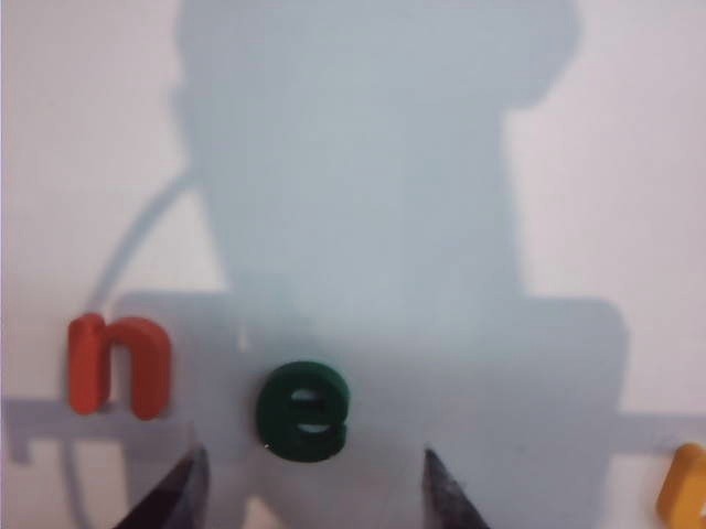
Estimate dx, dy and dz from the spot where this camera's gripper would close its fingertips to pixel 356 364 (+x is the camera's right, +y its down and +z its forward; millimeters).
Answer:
(8, -13, 26)

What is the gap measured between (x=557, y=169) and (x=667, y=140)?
2.4 centimetres

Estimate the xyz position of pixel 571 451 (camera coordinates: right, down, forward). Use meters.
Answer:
(0.053, 0.047, 0.125)

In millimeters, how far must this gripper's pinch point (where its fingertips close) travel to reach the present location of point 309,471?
36

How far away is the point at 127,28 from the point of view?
4.25 inches

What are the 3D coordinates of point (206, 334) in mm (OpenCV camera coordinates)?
(-37, 17, 121)

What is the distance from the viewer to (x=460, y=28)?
0.347ft

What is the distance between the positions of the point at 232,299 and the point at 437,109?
0.210 feet

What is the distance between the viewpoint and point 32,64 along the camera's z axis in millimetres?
110

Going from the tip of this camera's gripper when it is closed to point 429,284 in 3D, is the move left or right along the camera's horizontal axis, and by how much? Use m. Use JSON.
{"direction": "right", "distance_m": 0.025}

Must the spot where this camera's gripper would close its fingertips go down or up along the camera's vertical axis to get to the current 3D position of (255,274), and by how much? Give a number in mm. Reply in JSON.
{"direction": "up", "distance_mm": 34}

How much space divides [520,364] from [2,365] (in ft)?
0.417

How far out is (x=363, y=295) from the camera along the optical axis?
0.118 m

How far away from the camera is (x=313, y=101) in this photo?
110 mm

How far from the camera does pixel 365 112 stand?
11.0 centimetres

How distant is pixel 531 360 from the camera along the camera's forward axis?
0.120 meters

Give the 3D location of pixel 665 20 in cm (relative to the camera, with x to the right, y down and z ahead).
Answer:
(6.4, -5.0, 10.4)

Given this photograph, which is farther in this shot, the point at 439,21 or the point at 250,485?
the point at 250,485

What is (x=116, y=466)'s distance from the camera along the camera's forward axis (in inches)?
5.09

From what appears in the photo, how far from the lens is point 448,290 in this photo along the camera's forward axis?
4.62 inches

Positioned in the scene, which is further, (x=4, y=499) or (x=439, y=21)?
(x=4, y=499)

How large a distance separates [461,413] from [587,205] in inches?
2.25

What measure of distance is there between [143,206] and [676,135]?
119mm
